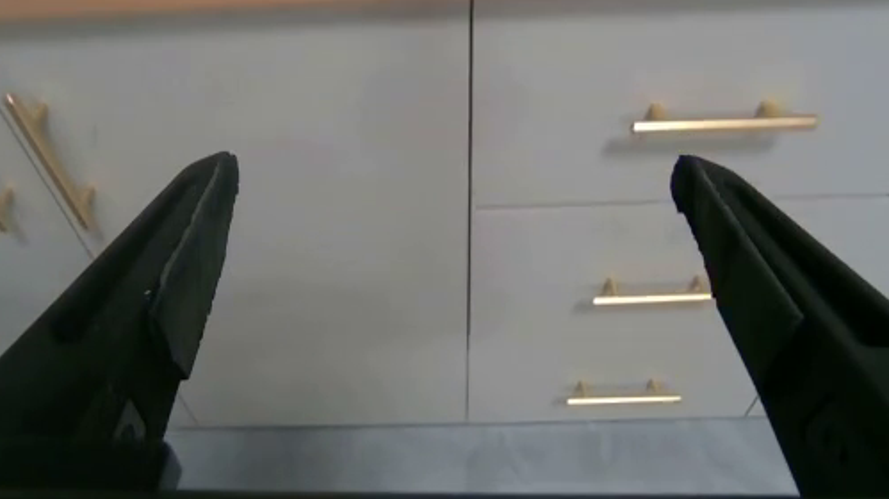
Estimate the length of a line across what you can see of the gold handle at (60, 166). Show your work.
True size: about 12.2 cm
Opposite edges: (26, 106), (95, 225)
Apparent size = sqrt((95 - 26)^2 + (225 - 106)^2) = 138 px
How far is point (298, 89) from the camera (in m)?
0.447
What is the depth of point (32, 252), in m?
0.594
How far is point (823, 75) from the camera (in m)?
0.446
